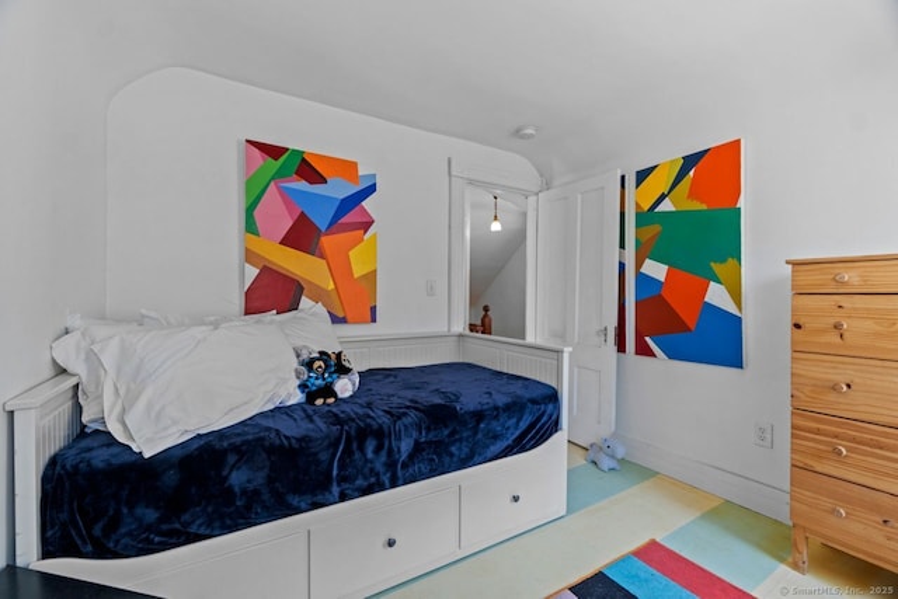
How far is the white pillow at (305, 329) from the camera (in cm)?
215.4
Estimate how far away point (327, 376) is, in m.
1.847
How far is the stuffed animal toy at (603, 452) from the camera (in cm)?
265.8
